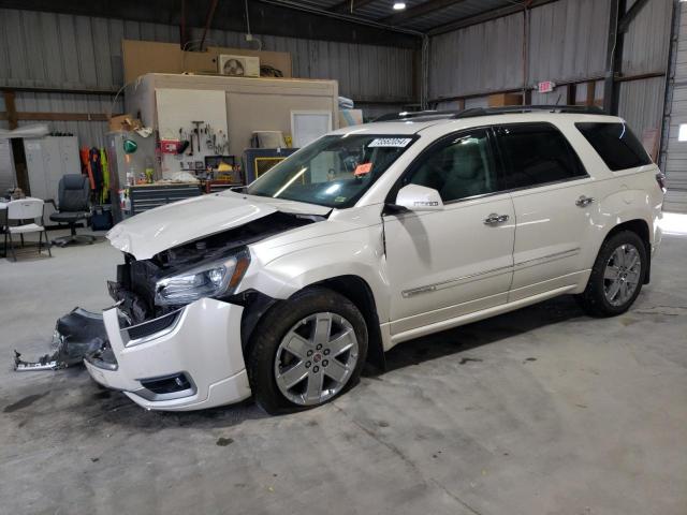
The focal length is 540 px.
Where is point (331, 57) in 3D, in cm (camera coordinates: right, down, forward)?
(-34, -547, 1474)

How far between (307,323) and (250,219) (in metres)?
0.61

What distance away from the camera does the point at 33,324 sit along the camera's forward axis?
4430 millimetres

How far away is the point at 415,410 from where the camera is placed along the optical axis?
2.77m

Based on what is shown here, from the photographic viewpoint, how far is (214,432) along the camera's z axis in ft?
8.56

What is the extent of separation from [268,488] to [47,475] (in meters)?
0.97

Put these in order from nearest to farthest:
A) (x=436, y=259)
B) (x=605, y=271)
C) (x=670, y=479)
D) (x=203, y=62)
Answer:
1. (x=670, y=479)
2. (x=436, y=259)
3. (x=605, y=271)
4. (x=203, y=62)

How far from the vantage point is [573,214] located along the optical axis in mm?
3553

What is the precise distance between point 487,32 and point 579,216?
12.4 metres

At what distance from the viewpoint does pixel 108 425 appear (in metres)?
2.72

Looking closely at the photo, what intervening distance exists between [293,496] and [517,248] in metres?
2.01

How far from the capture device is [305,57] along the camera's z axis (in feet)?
47.0

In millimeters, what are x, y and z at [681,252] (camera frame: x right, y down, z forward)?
(4047, -58, 6473)

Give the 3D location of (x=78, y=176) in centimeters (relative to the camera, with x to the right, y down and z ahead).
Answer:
(-454, -139, 927)

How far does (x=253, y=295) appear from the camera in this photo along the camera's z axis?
101 inches

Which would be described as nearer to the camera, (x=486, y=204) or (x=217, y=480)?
(x=217, y=480)

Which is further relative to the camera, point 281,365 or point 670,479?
point 281,365

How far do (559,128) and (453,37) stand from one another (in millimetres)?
12977

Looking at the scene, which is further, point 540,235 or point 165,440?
point 540,235

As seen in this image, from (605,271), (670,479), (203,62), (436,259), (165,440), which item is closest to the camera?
(670,479)

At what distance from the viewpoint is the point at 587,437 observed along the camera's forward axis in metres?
2.48

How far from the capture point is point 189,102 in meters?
8.94

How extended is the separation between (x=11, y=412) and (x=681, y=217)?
10680 mm
